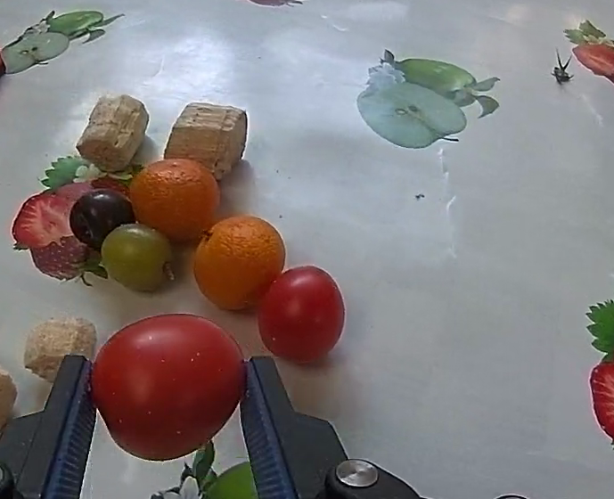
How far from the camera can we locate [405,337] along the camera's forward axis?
207mm

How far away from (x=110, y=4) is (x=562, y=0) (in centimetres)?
38.5

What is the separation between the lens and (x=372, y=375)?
0.642 ft

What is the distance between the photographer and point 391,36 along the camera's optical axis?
346 millimetres

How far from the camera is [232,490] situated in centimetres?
16.7

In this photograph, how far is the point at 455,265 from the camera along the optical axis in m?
0.228

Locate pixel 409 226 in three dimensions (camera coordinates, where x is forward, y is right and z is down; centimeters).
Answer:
(24.1, 4.6, -1.0)

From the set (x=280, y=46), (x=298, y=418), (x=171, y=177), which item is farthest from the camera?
(x=280, y=46)

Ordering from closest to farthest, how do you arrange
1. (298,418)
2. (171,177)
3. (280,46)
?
(298,418) < (171,177) < (280,46)

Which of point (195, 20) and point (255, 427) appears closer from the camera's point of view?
point (255, 427)

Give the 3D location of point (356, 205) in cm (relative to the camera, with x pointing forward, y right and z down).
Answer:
(24.9, 2.3, -2.0)

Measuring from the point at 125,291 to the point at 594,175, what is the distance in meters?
0.244

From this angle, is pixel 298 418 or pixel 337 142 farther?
pixel 337 142

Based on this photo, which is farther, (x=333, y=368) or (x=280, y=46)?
(x=280, y=46)

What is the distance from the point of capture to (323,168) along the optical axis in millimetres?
263

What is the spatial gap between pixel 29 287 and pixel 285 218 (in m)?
0.116

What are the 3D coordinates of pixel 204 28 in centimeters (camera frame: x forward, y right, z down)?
(35.1, -6.5, -15.2)

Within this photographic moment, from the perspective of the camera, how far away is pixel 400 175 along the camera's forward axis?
0.261 metres

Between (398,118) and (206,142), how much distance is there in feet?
0.367

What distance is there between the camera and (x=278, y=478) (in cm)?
8.5

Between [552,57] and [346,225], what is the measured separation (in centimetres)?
22.2

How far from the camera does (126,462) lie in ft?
0.558

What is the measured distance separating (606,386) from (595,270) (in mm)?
57
